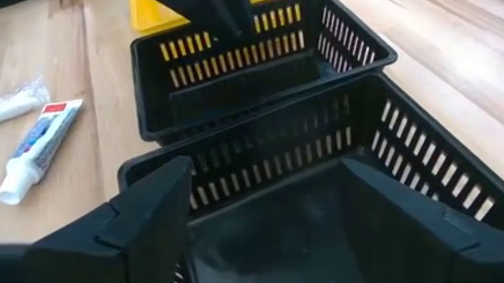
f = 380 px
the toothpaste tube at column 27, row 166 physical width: 24 mm
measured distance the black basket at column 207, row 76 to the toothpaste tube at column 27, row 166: 148 mm
